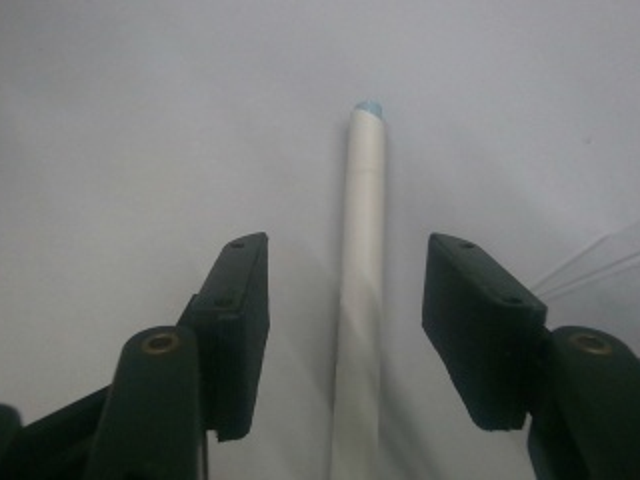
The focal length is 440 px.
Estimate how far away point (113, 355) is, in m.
0.13
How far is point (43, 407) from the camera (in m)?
0.12
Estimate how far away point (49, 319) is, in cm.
13.4
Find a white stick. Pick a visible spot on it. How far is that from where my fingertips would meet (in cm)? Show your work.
Where the fingertips would meet: pixel (334, 273), depth ≈ 11.2 cm
White stick: pixel (357, 367), depth ≈ 12.5 cm
Ahead = object depth − fingertip depth = 12.5 − 11.2 = 1.3 cm
Right of the fingertips ≈ 0.8 cm
Down from the fingertips ≈ 2.8 cm
Distance = √(ahead² + right² + down²) = √(1.3² + 0.8² + 2.8²) = 3.2 cm
